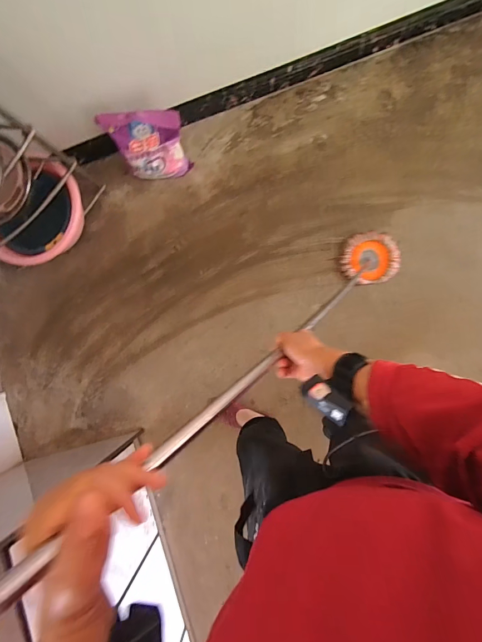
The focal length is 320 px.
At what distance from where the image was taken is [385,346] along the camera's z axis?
1.293m

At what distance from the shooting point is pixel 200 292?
1318mm

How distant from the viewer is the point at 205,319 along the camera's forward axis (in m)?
1.307

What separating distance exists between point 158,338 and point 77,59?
41.54 inches

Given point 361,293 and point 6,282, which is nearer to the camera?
point 361,293

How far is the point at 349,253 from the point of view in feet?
4.096

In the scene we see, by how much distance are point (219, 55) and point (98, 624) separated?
1.627 metres

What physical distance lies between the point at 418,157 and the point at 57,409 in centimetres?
179.8

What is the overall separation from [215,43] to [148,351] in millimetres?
1219

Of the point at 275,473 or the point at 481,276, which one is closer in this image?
the point at 275,473

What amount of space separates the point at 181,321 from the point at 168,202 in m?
0.516

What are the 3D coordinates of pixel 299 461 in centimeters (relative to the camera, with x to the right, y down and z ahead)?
(11.0, 26.4, 61.0)

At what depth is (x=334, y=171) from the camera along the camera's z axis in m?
1.320

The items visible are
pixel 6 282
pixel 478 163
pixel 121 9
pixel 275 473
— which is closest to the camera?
pixel 275 473

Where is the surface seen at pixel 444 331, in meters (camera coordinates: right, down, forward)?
(0.792, 0.042, 1.261)

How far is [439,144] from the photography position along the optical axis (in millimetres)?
1293

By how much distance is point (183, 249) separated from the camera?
1335 mm

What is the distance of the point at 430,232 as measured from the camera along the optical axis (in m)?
1.240

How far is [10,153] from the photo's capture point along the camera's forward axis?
1067mm

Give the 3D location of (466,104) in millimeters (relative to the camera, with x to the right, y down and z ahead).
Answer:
(921, -887, 1329)

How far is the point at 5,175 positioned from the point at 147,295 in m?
0.594

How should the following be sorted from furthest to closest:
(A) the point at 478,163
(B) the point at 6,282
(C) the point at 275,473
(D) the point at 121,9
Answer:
1. (B) the point at 6,282
2. (A) the point at 478,163
3. (D) the point at 121,9
4. (C) the point at 275,473

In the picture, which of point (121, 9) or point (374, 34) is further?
point (374, 34)
